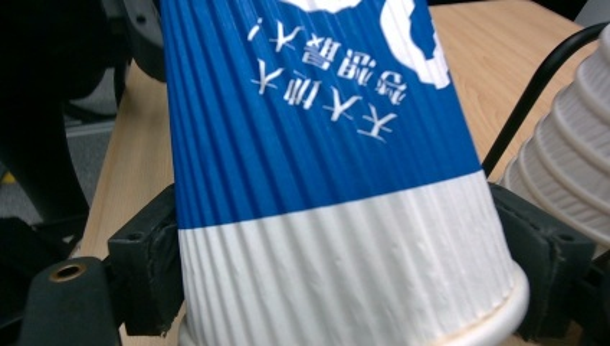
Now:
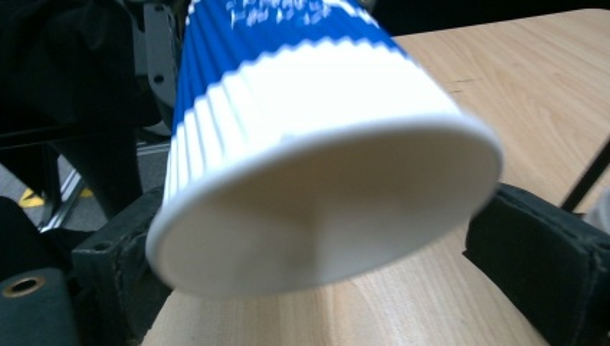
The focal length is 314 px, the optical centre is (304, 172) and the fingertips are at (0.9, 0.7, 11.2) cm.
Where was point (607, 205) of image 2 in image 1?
[511, 172]
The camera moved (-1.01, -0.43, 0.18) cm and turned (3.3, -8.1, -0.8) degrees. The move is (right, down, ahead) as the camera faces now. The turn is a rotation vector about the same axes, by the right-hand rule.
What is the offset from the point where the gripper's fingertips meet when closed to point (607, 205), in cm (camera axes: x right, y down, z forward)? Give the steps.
Match in image 1: (511, 172)
Lens distortion: small
With the camera's turn undone = (511, 172) rotated by (-3.3, 8.1, 0.8) degrees = (582, 195)
Disparity in x = 582 - 607 = -25 px
Pixels from centre = 582 - 304 = 278 px
Depth = (focal length * move right - pixels from centre * move ahead) / disparity = (314 * (-1.01) - 278 * 0.18) / (-25) = (-317.14 - 50.04) / (-25) = -367.18 / (-25) = 14.7 cm
Right of the camera = (x - centre x) * depth / focal length = (607 - 304) * 14.7 / 314 = 14.2 cm
Down from the camera = (y - centre y) * depth / focal length = (205 - 172) * 14.7 / 314 = 1.5 cm
Offset = (right, down, depth) - fingertips = (14.2, 1.5, 14.7) - (0.9, 0.7, 11.2) = (13.3, 0.8, 3.5) cm
Between the fingers? no
